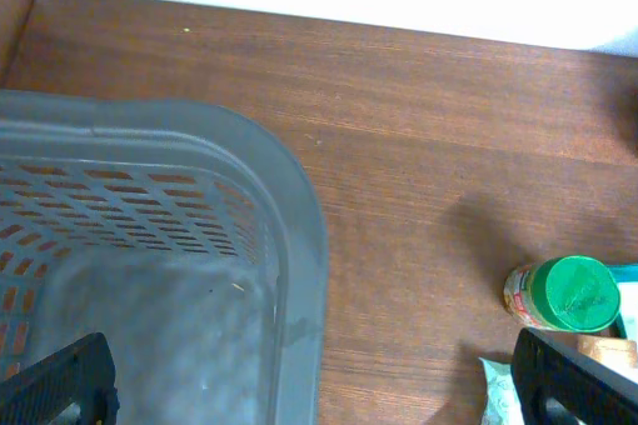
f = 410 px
Measured against the claw, the basket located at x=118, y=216 lies left.
The side offset from the fingertips to the green cap works out to 22.8 cm right.
